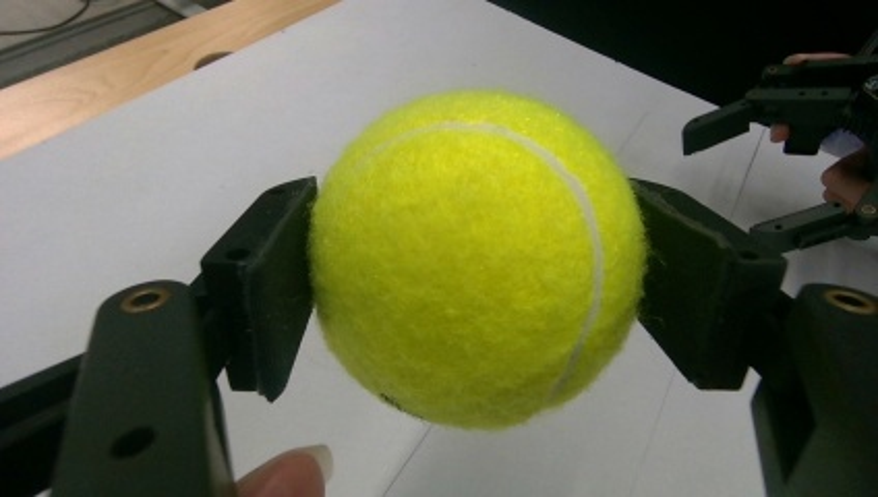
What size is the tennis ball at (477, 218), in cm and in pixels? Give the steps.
Actual size ≈ 6.6 cm
Opposite edges: (477, 90), (477, 427)
Size in the image = 427 − 90 = 337 px
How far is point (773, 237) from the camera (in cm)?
22.7
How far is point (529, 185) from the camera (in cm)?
7.6
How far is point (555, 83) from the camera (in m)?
0.409
